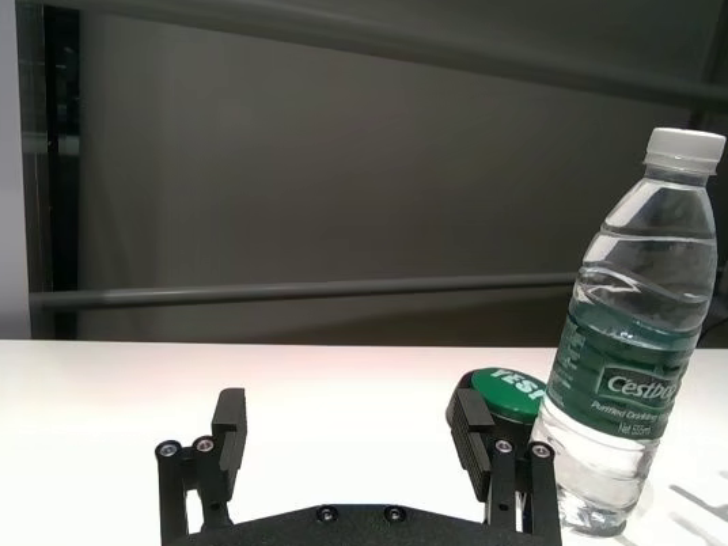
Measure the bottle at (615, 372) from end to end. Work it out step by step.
Actual span ≈ 21.4 cm
Endpoints: (565, 523), (696, 132)
Apparent span = √((696 − 565)² + (523 − 132)²) = 412 px
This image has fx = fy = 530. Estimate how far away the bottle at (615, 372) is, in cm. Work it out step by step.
Depth = focal length × actual span / apparent span = 530 × 21.4 / 412 = 27.5 cm
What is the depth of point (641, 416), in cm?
26.6
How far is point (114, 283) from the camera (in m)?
0.802
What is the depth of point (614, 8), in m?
0.943
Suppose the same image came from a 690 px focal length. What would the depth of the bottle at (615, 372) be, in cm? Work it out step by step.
Depth = focal length × actual span / apparent span = 690 × 21.4 / 412 = 35.8 cm
